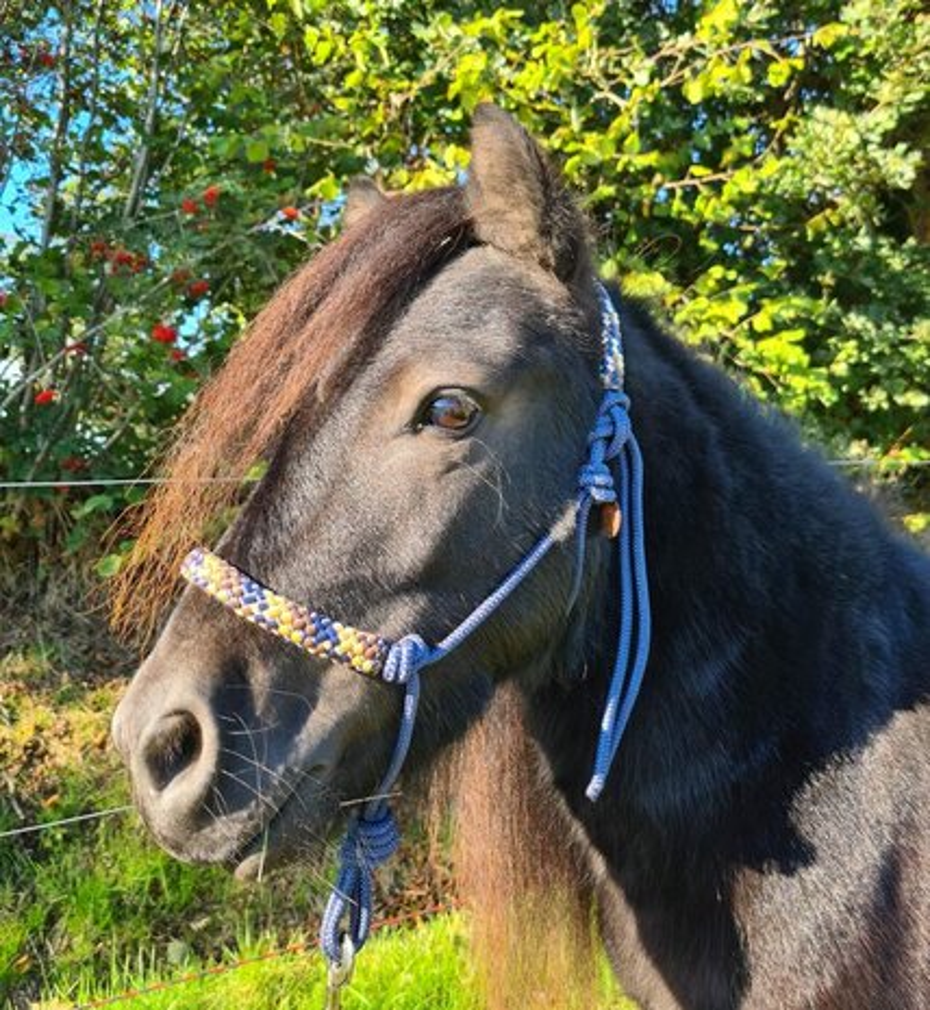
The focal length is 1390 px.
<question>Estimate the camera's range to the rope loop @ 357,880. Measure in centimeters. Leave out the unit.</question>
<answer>93.9</answer>
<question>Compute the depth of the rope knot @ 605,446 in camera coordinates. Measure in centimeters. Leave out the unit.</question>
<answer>92.8</answer>
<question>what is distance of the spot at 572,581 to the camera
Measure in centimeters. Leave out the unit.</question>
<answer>92.5</answer>
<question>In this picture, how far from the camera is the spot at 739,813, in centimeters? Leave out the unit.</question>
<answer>95.9</answer>
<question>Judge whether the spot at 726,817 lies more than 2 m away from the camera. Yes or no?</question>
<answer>No.</answer>
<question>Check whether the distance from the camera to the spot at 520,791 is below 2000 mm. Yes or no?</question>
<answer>Yes.</answer>
